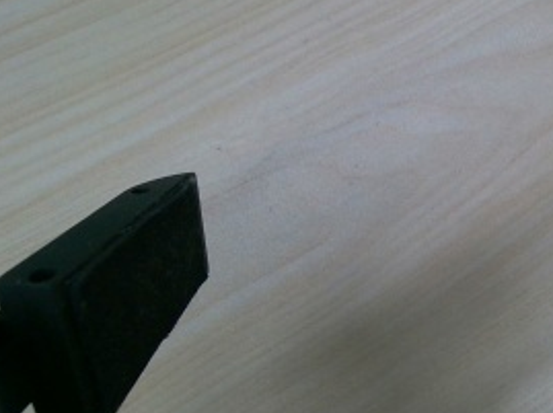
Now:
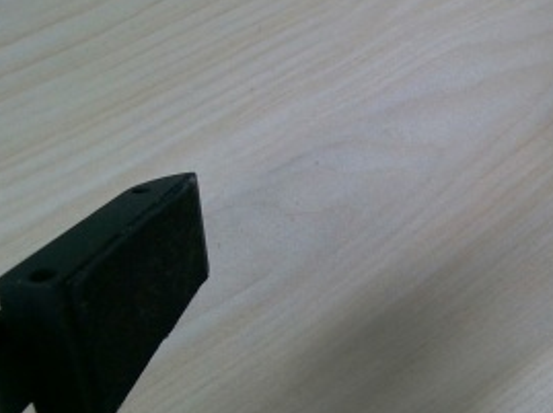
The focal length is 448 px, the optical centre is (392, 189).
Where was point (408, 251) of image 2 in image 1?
[477, 223]
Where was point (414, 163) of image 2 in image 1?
[484, 127]
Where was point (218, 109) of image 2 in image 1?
[270, 61]
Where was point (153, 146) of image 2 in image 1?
[199, 99]
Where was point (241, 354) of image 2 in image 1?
[296, 326]
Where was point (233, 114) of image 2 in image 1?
[286, 66]
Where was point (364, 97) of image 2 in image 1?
[430, 53]
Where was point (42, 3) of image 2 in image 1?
out of view
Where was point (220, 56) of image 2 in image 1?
[272, 3]
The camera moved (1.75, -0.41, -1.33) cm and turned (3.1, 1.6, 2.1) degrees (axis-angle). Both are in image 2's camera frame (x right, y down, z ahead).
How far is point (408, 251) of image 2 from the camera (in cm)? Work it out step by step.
In image 1: (477, 223)
Lens distortion: small
Corrected for the turn = (477, 223) rotated by (-3.1, -1.6, -2.1) degrees = (466, 244)
Parallax in x = 466 - 408 = 58 px
Pixels from centre = 466 - 392 = 74 px
Depth = (focal length * move right - pixels from centre * move ahead) / parallax = (448 * 1.75 - 74 * (-1.33)) / 58 = (784 - (-98.42)) / 58 = 882.42 / 58 = 15.2 cm
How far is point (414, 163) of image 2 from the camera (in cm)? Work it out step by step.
In image 1: (484, 127)
Lens distortion: small
Corrected for the turn = (484, 127) rotated by (-3.1, -1.6, -2.1) degrees = (469, 149)
Parallax in x = 469 - 414 = 55 px
Pixels from centre = 469 - 392 = 77 px
Depth = (focal length * move right - pixels from centre * move ahead) / parallax = (448 * 1.75 - 77 * (-1.33)) / 55 = (784 - (-102.41)) / 55 = 886.41 / 55 = 16.1 cm
